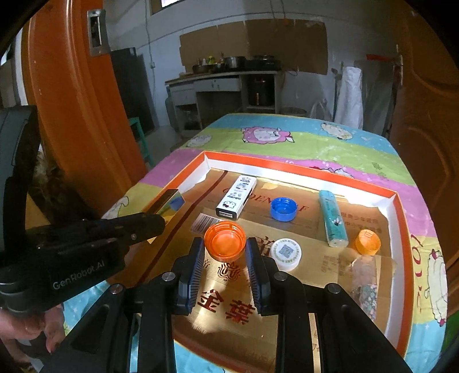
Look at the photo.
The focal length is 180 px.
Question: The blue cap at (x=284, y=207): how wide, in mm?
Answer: Around 30 mm.

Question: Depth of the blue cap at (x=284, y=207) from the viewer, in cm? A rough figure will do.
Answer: Around 20 cm.

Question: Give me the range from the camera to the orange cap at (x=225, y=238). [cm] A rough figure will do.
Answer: Around 13 cm.

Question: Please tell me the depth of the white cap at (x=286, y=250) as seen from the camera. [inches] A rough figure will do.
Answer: Around 6 in.

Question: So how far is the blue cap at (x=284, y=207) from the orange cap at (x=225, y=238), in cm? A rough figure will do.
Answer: Around 10 cm.

